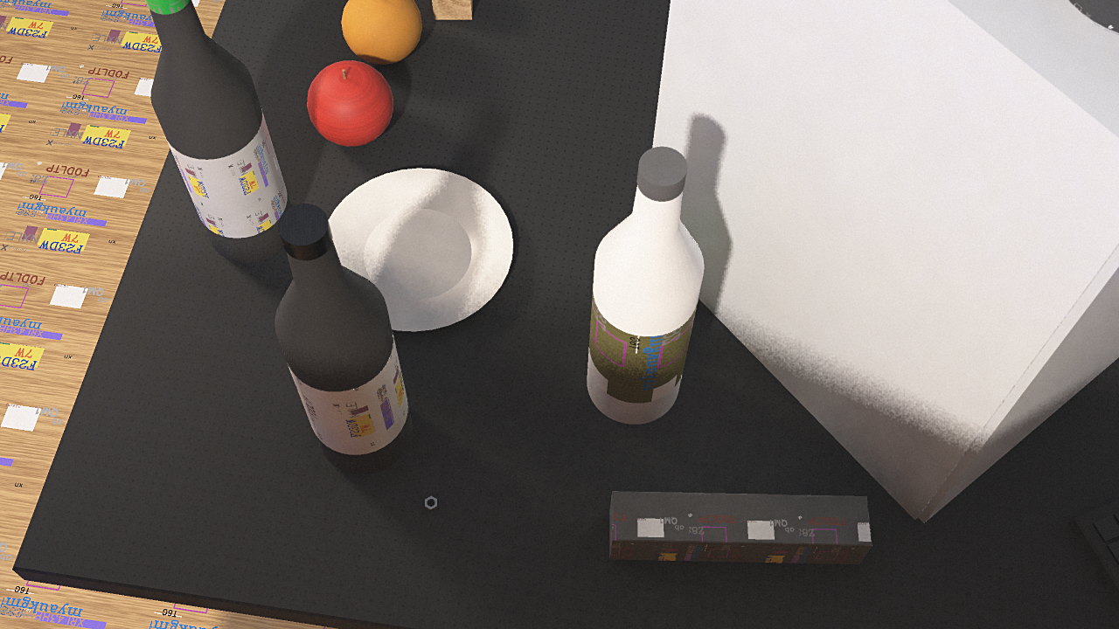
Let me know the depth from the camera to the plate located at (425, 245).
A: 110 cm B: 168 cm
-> A
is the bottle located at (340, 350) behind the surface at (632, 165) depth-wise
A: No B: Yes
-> A
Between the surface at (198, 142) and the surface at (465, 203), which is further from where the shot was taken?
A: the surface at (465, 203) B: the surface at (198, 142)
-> A
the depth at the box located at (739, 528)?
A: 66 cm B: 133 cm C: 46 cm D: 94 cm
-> D
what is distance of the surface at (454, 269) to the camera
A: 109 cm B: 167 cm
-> A
